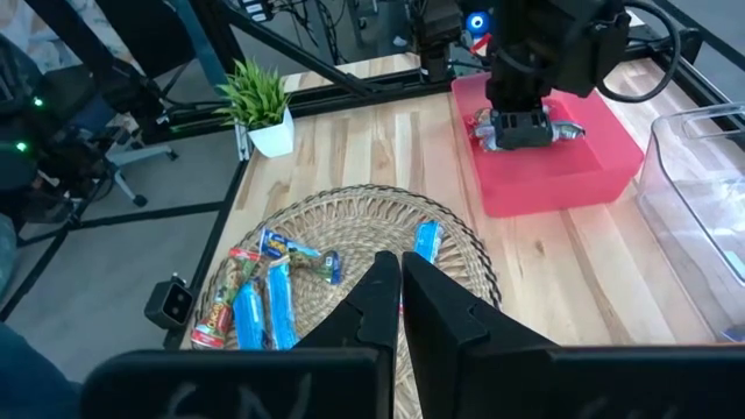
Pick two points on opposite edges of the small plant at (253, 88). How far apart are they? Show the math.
Actual size ≈ 9.6 cm
Opposite edges: (245, 126), (259, 67)
Size in pixels = √((259 − 245)² + (126 − 67)²) = 61 px
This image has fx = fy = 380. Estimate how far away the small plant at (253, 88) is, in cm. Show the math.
Depth = focal length × actual size / size in pixels = 380 × 9.6 / 61 = 59.8 cm
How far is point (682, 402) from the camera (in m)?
0.036
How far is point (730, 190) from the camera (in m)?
0.444
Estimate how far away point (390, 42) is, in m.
2.347
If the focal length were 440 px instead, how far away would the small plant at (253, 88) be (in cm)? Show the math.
Depth = focal length × actual size / size in pixels = 440 × 9.6 / 61 = 69.2 cm
